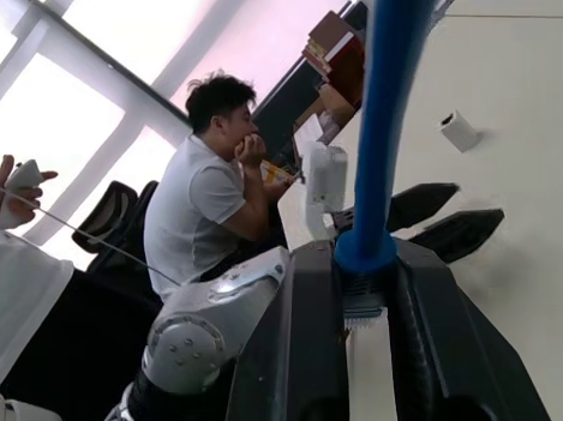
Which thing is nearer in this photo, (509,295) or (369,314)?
(369,314)

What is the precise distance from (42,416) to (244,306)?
6.52 inches

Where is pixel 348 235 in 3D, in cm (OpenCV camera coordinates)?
(1.3, 0.5, 8.9)

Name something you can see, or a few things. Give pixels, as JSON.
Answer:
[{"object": "blue cable", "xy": [403, 92]}]

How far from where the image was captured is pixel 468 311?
0.069 metres

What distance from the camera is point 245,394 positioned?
0.202ft

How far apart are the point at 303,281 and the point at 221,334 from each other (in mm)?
258

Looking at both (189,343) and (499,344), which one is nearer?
(499,344)

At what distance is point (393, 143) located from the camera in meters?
0.067

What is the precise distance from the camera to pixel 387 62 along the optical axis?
59 millimetres

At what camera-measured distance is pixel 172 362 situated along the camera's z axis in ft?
1.069

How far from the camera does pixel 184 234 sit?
1.171 metres

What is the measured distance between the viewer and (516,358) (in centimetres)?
6.3

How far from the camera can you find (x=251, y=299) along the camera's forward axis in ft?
1.044

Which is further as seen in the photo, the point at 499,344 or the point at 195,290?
the point at 195,290

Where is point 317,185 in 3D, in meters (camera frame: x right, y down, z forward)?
(0.025, -0.017, 0.325)

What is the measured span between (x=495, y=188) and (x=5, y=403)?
0.397 metres
